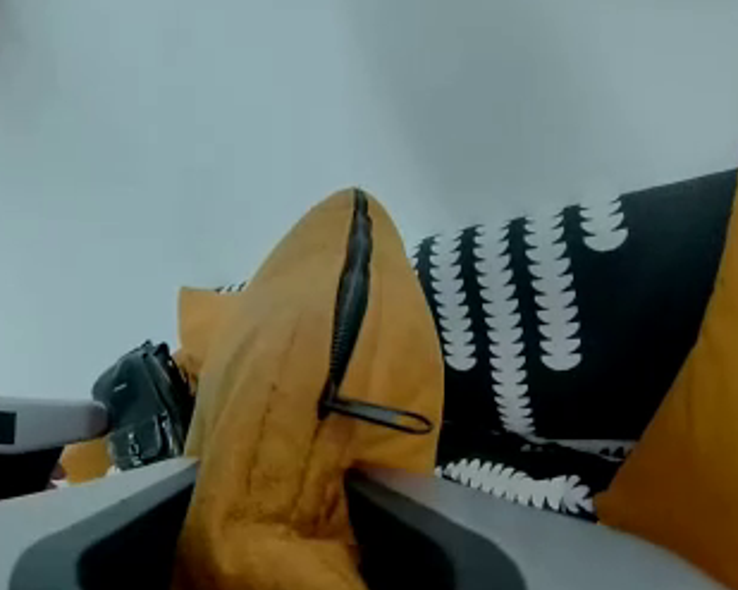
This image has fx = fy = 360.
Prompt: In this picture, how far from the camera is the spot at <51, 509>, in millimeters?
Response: 54

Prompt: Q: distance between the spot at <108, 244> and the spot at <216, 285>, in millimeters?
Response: 759

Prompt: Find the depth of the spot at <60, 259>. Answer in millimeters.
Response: 1137

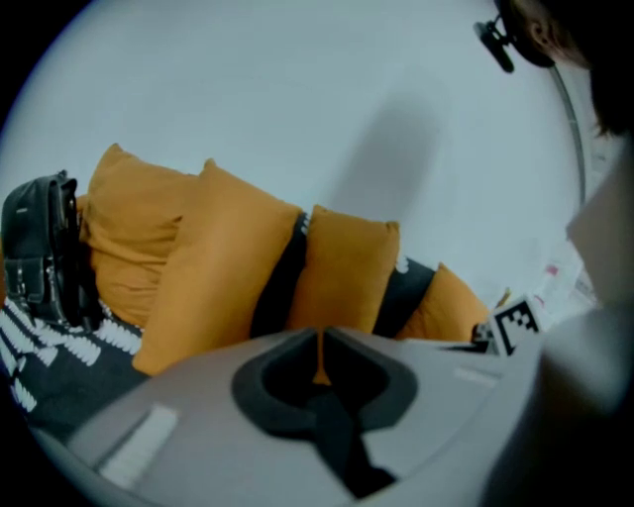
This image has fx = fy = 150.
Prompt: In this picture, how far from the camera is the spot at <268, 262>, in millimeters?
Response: 231

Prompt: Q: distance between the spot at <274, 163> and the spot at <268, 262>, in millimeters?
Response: 243

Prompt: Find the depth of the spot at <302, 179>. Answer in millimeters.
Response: 331

